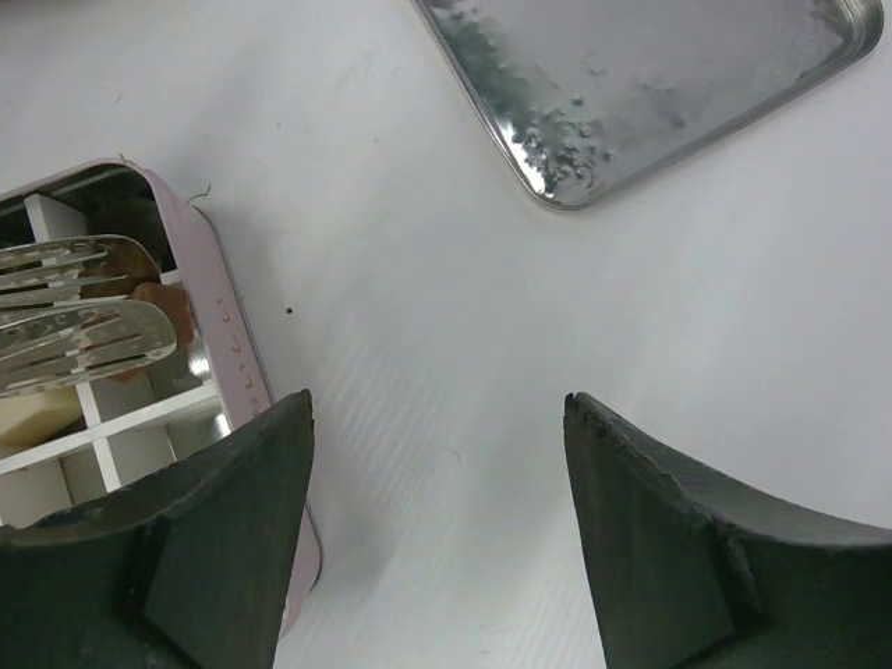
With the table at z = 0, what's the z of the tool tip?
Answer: about 11.3 cm
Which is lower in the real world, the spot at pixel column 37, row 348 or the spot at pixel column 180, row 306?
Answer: the spot at pixel column 180, row 306
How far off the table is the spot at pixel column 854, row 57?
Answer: about 0.0 cm
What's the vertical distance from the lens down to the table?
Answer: about 26.3 cm
